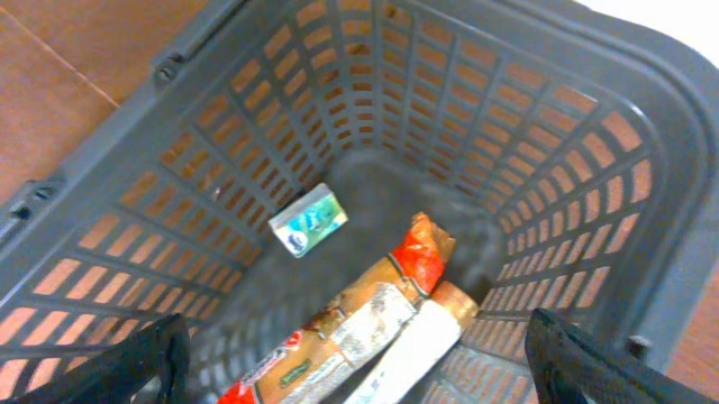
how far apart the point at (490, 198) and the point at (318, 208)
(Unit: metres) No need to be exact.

0.19 m

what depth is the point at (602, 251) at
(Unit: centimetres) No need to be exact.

23 cm

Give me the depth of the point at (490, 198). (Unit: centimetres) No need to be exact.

39 cm

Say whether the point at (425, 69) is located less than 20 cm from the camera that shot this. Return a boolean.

false

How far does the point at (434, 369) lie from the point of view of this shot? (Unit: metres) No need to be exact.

0.38 m

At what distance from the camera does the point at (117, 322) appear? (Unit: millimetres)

294 mm

